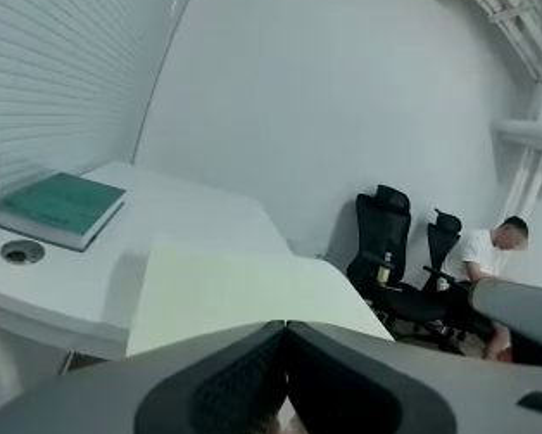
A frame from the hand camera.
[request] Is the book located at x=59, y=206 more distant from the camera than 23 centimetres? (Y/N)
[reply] Y
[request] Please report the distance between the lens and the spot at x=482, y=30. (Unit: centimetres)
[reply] Somewhere near 170.7 centimetres.
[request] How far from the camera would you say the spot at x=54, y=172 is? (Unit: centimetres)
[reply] I'd say 52.4 centimetres.
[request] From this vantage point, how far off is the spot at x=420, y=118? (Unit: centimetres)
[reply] Depth: 179.3 centimetres.
